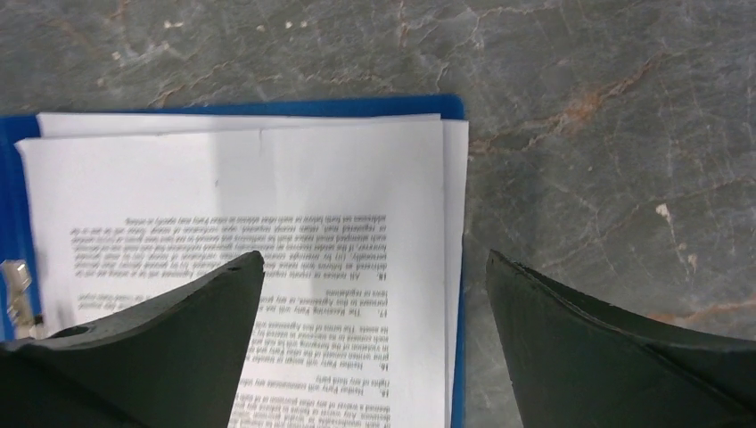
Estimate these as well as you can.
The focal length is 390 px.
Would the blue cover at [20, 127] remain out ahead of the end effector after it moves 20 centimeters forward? nope
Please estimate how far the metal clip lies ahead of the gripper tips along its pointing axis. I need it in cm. 0.6 centimeters
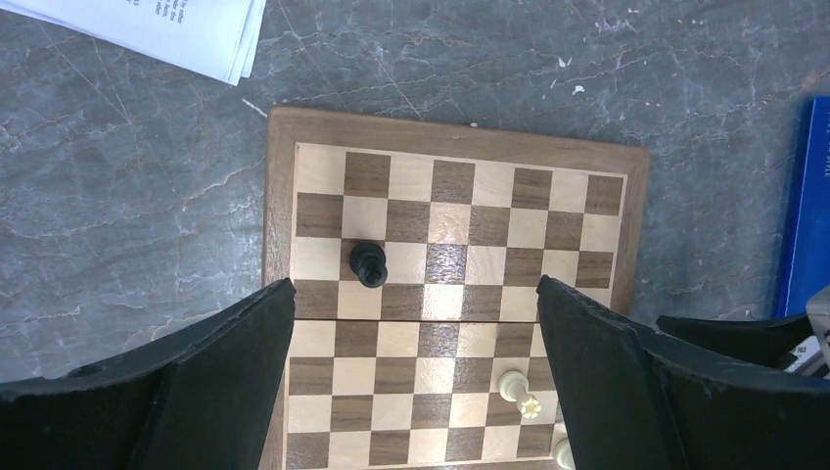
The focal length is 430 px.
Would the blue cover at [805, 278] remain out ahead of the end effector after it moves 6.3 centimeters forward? yep
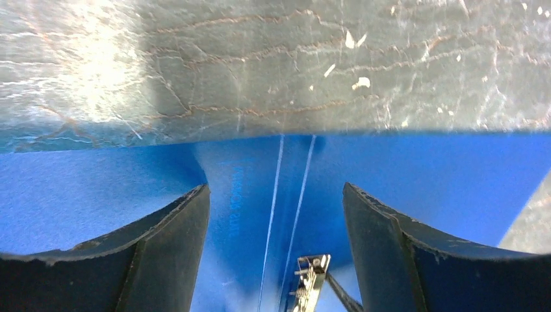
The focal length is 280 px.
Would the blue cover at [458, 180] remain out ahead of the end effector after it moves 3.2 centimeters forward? yep
